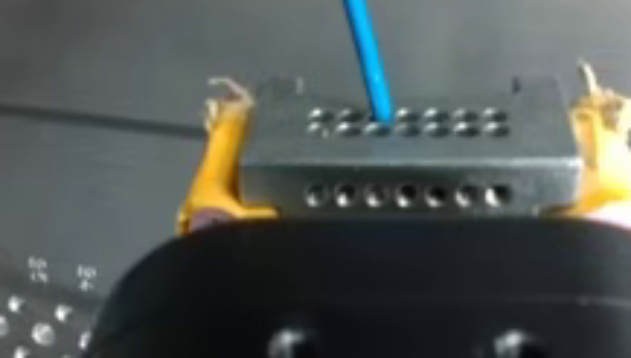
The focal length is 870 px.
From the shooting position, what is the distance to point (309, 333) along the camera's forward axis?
0.260 ft

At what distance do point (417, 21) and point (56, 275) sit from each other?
0.157 metres

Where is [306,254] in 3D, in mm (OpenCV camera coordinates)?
(-1, 8, 89)

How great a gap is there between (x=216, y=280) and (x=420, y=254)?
2.1 cm

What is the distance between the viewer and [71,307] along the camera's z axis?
311mm

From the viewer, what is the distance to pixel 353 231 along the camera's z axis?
92mm

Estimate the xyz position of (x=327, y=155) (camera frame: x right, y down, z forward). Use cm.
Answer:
(0.2, -0.3, 12.1)

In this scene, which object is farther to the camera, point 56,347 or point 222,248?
point 56,347

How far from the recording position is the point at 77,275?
306 mm

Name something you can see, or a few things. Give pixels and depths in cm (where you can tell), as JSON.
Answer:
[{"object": "connector", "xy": [402, 141], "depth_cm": 12.3}, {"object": "blue cable", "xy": [359, 4]}]

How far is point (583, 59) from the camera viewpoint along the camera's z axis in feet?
0.729

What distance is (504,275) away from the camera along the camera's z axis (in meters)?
0.084

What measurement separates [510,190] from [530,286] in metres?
0.039

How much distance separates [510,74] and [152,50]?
0.110 meters

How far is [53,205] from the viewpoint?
0.302m

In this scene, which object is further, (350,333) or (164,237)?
(164,237)

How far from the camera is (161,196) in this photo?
0.284 meters

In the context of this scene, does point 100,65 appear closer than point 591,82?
No
